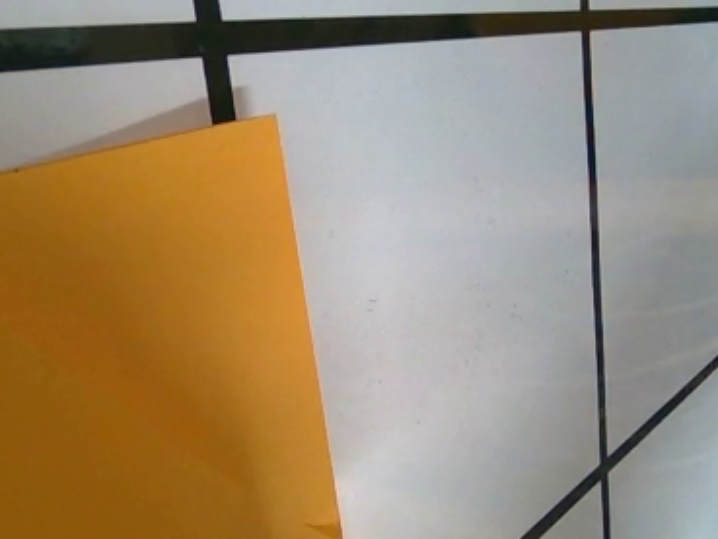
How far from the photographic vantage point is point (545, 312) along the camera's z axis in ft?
0.52

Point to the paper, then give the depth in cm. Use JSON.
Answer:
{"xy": [2, 442], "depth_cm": 6.8}

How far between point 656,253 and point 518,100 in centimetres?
7.6

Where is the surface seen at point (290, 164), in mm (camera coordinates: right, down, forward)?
(-9, -14, 103)

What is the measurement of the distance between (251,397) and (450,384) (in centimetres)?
4.9

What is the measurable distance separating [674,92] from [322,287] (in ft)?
0.45

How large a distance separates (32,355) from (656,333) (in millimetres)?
173

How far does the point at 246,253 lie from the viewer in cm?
9.3

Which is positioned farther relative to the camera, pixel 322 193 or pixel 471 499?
pixel 471 499

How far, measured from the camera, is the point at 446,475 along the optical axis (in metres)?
0.13

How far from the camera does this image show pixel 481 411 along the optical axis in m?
0.14

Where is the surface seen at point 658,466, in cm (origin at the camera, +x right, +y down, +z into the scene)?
(8.0, 5.3, 21.3)

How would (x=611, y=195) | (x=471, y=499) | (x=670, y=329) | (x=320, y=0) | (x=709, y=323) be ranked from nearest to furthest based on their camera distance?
(x=320, y=0)
(x=471, y=499)
(x=611, y=195)
(x=670, y=329)
(x=709, y=323)

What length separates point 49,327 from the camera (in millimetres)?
73

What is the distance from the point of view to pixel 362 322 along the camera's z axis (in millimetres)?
115

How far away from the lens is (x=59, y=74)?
77 millimetres

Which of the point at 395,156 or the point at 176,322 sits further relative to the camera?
the point at 395,156

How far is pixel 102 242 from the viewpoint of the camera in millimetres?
78
